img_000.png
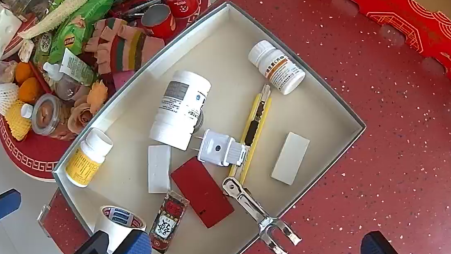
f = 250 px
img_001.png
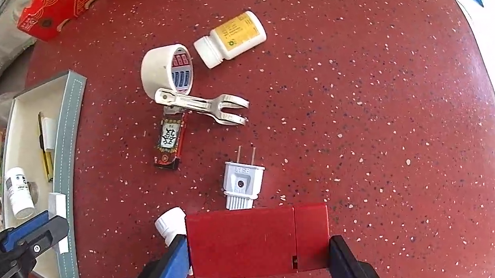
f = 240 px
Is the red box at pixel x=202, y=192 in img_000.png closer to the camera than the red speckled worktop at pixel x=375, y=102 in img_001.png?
No

